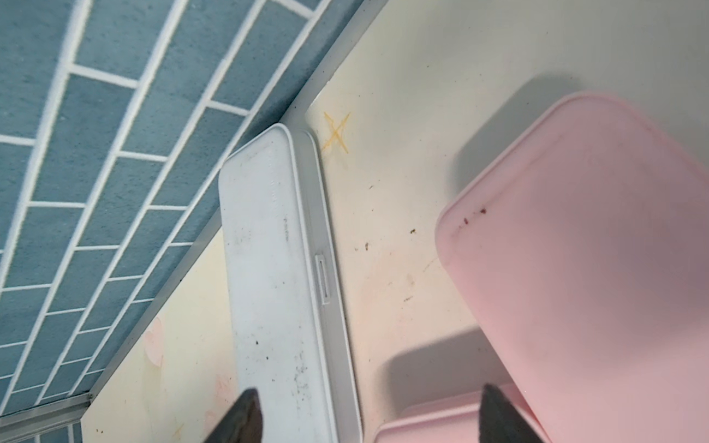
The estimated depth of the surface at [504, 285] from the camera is 0.14 metres.
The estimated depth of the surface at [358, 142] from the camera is 0.23 metres.
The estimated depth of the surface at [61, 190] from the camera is 0.28 metres.
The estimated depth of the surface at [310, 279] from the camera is 0.22 metres.
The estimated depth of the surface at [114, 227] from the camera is 0.34 metres.
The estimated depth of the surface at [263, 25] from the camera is 0.24 metres.
